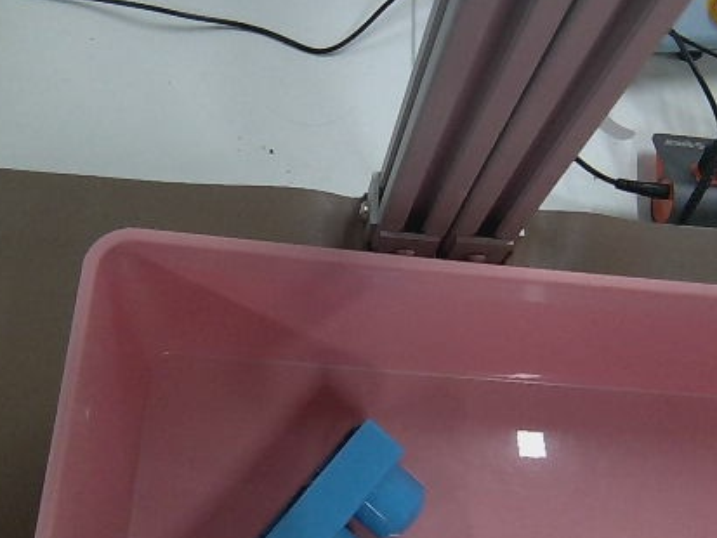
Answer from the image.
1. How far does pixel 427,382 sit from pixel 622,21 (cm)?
17.4
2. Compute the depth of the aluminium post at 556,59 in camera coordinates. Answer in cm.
23.8
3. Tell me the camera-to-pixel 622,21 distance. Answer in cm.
22.7
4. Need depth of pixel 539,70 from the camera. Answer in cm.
24.6
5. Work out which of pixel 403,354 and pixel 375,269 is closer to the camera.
pixel 375,269
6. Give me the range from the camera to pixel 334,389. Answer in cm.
34.1
